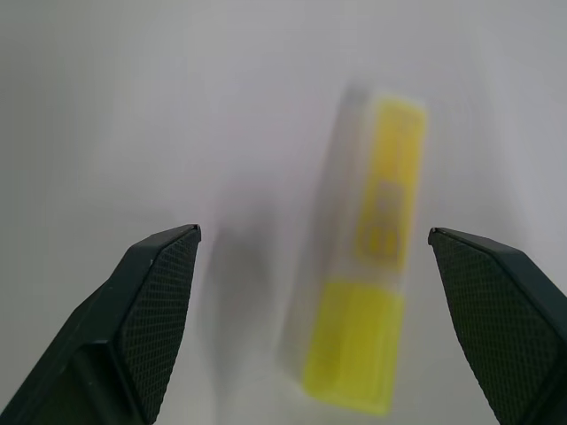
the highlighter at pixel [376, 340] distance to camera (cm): 11.5
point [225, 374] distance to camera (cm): 10.6
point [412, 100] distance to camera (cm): 16.0
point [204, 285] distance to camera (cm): 11.4
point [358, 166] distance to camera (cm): 14.1
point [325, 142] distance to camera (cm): 14.4
